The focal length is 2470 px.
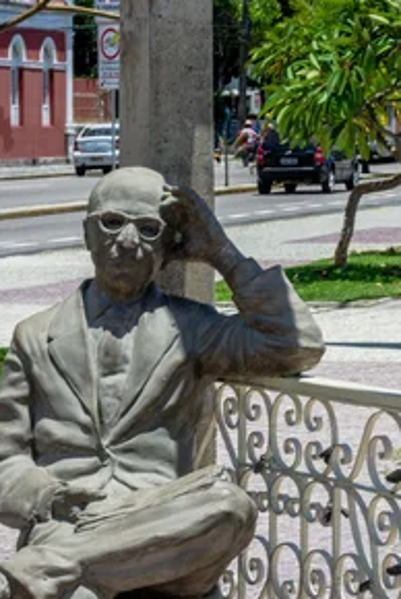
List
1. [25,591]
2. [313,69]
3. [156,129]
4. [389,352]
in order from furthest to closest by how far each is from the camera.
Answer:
[313,69] → [389,352] → [156,129] → [25,591]

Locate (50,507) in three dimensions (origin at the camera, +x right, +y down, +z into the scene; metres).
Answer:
(-0.36, 0.50, 5.96)

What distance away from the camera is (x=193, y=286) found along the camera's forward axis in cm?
691

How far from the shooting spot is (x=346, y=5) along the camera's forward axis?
910 inches

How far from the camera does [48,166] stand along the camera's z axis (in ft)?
209

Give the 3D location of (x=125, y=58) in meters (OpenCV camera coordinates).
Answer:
(-0.21, -0.68, 6.99)

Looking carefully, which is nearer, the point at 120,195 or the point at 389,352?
the point at 120,195

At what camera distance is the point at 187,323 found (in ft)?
20.4

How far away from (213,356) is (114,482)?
43 cm

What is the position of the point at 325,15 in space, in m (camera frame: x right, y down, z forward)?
(1.18, -2.67, 23.34)

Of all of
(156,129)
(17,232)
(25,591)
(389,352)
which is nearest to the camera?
(25,591)

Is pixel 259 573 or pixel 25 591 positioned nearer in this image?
pixel 25 591

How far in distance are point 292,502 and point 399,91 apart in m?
17.0

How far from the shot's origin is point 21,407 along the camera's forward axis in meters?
6.15

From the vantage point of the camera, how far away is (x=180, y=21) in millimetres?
6879

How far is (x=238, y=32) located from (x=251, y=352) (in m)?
68.0

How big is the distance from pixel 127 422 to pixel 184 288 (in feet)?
2.82

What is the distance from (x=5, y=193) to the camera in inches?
1841

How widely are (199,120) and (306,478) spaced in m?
1.09

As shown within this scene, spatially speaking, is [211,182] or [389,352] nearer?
[211,182]

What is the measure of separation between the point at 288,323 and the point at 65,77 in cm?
5980

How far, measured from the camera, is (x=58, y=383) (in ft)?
20.1

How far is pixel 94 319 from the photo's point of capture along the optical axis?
6205mm
